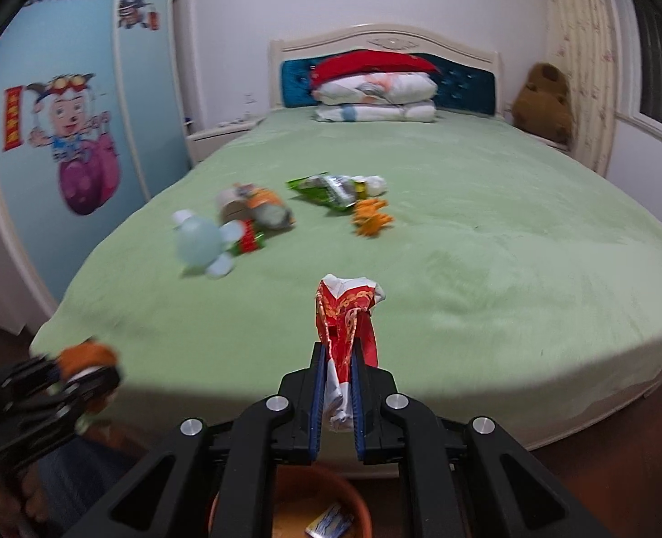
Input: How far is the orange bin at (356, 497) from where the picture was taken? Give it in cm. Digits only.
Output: 29.3
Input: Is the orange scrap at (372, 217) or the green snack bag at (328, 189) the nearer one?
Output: orange scrap
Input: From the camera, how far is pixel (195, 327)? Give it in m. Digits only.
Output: 0.253
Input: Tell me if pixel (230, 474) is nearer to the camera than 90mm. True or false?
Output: true
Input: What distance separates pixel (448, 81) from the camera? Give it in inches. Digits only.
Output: 62.0
